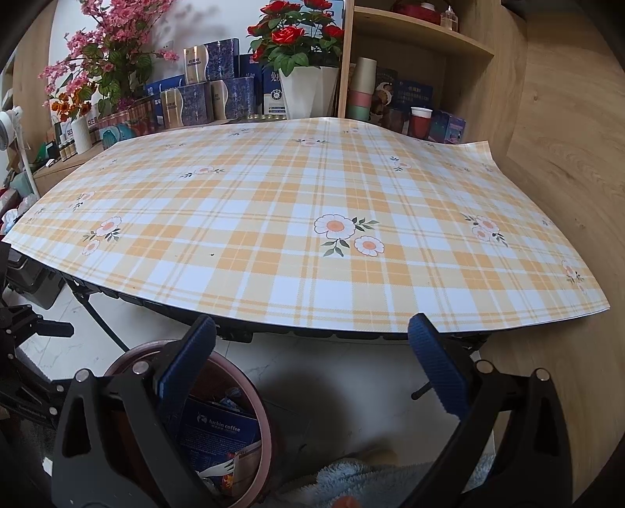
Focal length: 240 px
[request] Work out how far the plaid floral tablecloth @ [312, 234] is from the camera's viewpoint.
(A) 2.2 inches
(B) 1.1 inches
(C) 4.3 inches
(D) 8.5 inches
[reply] (D) 8.5 inches
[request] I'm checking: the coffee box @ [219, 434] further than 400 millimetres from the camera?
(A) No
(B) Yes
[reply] (A) No
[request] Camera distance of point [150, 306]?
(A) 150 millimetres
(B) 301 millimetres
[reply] (A) 150 millimetres
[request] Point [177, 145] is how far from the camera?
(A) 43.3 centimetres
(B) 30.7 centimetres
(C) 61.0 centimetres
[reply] (A) 43.3 centimetres
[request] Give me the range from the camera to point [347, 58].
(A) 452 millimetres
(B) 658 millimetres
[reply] (A) 452 millimetres
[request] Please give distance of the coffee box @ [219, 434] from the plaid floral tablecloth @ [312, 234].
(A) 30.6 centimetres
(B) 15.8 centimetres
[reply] (A) 30.6 centimetres
